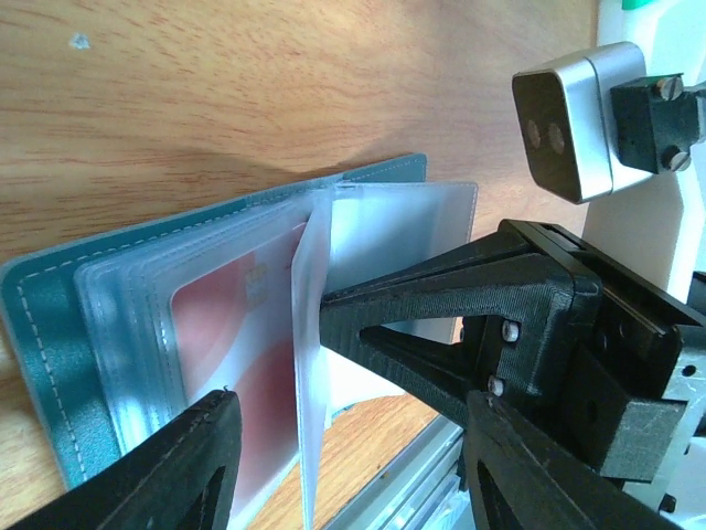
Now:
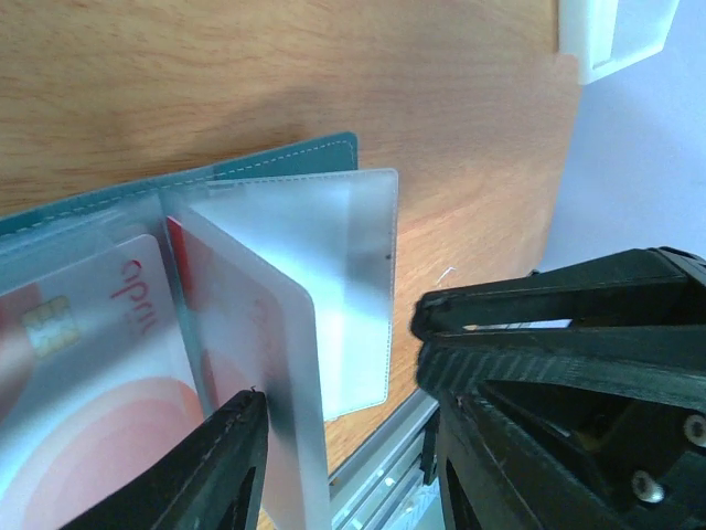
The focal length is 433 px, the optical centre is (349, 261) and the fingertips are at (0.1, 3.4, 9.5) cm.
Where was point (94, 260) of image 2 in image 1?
[281, 238]
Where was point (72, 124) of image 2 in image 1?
[278, 136]
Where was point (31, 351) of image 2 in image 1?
[247, 299]
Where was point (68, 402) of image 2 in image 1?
[258, 344]
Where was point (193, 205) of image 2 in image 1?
[334, 202]
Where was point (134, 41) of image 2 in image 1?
[319, 78]
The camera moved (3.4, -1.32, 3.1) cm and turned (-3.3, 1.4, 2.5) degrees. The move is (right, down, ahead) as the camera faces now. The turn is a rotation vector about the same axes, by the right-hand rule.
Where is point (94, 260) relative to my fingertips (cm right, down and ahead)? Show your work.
Same point in image 1: (281, 238)
Lens distortion: small
With the camera's turn undone = (281, 238) rotated by (3.3, -1.4, -2.5) degrees = (268, 216)
Shift in x = 268 − 94 = 174 px
Pixels from centre = 268 − 349 = -81 px
Depth = (focal length × move right − pixels from centre × move ahead) / shift = (433 × 3.4 − (-81) × 3.1) / 174 = (1472.2 − (-251.1)) / 174 = 1723.3 / 174 = 9.9 cm
Right of the camera = (x − centre x) × depth / focal length = (94 − 349) × 9.9 / 433 = -5.8 cm
Down from the camera = (y − centre y) × depth / focal length = (260 − 261) × 9.9 / 433 = 0.0 cm
From the fingertips = (right, down, depth) − fingertips = (-5.8, 0.0, 9.9) − (0.1, 3.4, 9.5) = (-5.9, -3.4, 0.4) cm
Between the fingers? no
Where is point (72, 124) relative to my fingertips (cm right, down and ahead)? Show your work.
Same point in image 1: (278, 136)
Lens distortion: small
With the camera's turn undone = (278, 136) rotated by (3.3, -1.4, -2.5) degrees = (260, 111)
Shift in x = 260 − 72 = 188 px
Pixels from centre = 260 − 349 = -89 px
Depth = (focal length × move right − pixels from centre × move ahead) / shift = (433 × 3.4 − (-89) × 3.1) / 188 = (1472.2 − (-275.9)) / 188 = 1748.1 / 188 = 9.3 cm
Right of the camera = (x − centre x) × depth / focal length = (72 − 349) × 9.3 / 433 = -5.9 cm
Down from the camera = (y − centre y) × depth / focal length = (124 − 261) × 9.3 / 433 = -2.9 cm
From the fingertips = (right, down, depth) − fingertips = (-5.9, -2.9, 9.3) − (0.1, 3.4, 9.5) = (-6.0, -6.3, -0.2) cm
Between the fingers? no
